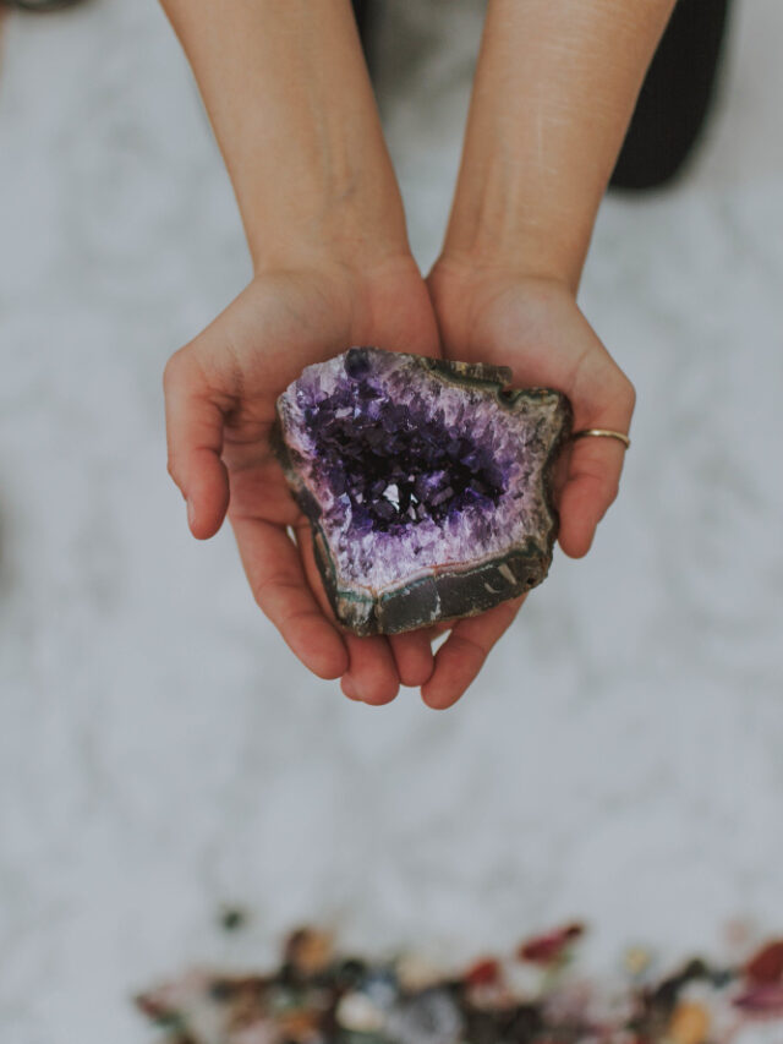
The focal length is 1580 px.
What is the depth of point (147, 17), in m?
0.963
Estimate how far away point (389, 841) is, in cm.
78.0
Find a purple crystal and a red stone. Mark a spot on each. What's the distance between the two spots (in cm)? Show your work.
Purple crystal: pixel (422, 485), depth ≈ 63.0 cm
Red stone: pixel (549, 945), depth ≈ 75.8 cm
Gap in the image plane ≈ 22.6 cm
Depth gap = 75.8 − 63.0 = 12.8 cm
Total distance = √(gap in the image plane² + depth gap²) = √(22.6² + 12.8²) = 26.0 cm
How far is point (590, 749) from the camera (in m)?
0.800
